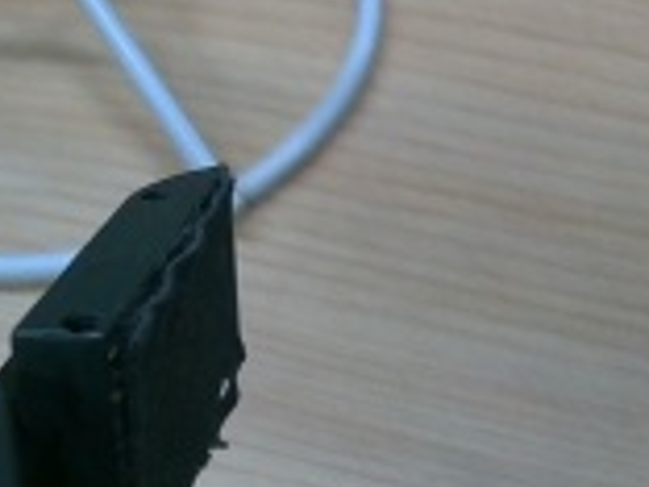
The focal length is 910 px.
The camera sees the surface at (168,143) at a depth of 196 mm.
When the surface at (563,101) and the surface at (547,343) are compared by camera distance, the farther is the surface at (563,101).
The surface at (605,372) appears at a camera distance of 154 mm.
